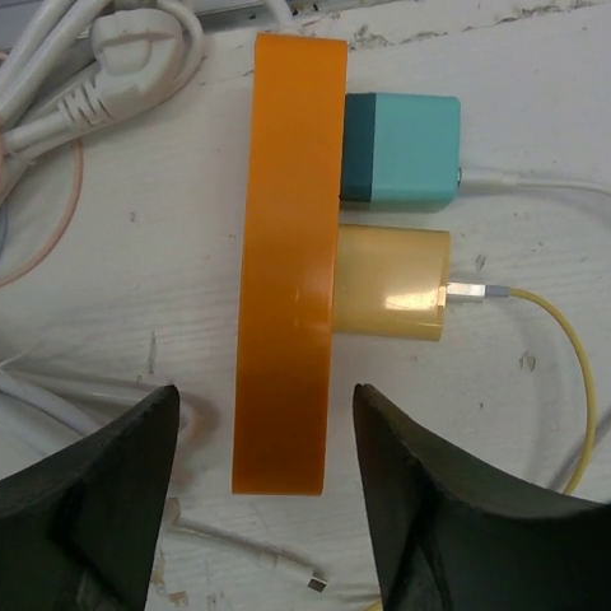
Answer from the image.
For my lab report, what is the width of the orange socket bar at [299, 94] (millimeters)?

29 millimeters or so.

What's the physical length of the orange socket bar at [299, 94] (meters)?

That's around 0.148 meters.

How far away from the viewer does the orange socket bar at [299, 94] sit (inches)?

It's 6.3 inches away.

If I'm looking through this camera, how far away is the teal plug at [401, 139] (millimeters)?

179 millimeters from the camera.

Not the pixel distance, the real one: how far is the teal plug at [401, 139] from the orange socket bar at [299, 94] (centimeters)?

4.3 centimeters or so.

